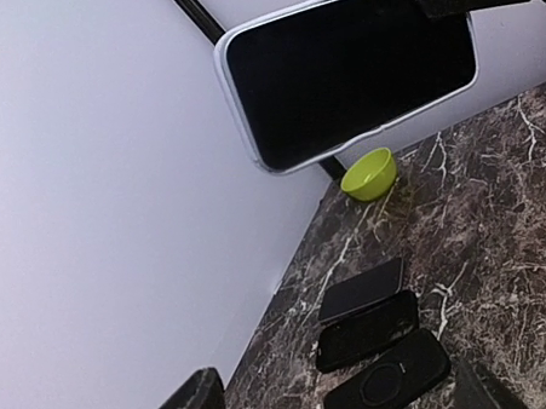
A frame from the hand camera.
Q: Estimate the left/right move needed to align the gripper with the black phone case at (362, 335). In centimeters, please. No need to be exact. Format: JSON Use signs: + is right.
A: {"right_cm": 4}
Q: At what distance from the camera does the black phone case at (362, 335) appear (centimeters)? No need to be exact. Format: JSON
A: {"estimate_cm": 49}
